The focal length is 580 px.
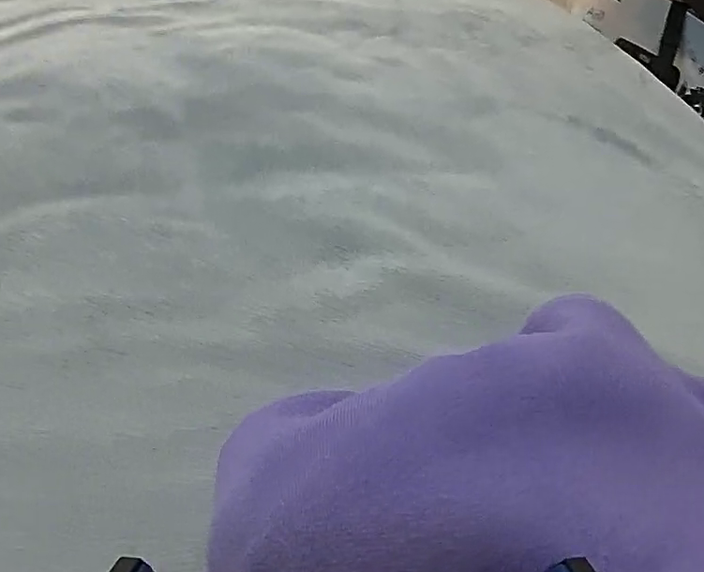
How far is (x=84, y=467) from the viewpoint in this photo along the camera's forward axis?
21.4 cm

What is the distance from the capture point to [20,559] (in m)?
0.182

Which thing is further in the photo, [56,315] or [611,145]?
[611,145]

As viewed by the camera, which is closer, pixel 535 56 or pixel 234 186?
pixel 234 186

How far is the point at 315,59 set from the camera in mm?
466

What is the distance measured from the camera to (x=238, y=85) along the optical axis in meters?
0.423

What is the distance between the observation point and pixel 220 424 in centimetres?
23.7

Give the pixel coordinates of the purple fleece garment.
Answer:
(478, 531)

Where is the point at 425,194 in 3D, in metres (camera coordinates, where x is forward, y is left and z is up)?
(0.363, -0.046, 0.059)

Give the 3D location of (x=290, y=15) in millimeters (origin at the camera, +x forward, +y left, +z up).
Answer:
(530, 58, 273)

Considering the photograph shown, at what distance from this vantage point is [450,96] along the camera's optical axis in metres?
0.455

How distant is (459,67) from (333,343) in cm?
33.5

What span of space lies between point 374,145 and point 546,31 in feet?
1.230

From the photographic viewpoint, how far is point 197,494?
21.4cm

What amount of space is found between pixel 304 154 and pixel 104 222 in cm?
13.4

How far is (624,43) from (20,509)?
1.150m

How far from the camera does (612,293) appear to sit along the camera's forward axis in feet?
1.077

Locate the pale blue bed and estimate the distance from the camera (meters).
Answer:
(178,174), 0.348 meters

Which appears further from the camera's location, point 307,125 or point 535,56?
point 535,56
